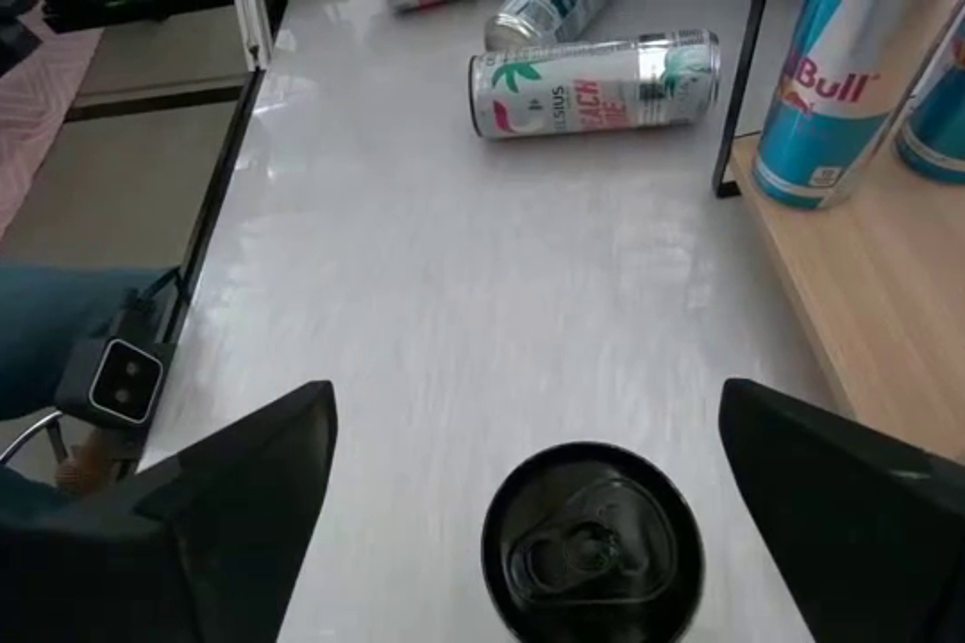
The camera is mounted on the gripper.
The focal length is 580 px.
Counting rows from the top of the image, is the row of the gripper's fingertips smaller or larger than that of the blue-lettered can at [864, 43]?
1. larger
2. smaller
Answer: 1.
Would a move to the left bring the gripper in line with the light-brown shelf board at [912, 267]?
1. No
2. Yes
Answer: 1.
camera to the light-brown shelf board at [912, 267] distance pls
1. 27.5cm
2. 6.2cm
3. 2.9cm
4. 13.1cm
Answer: 1.
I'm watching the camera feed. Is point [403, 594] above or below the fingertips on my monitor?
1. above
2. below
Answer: 2.
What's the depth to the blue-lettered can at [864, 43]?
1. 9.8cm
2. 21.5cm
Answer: 2.
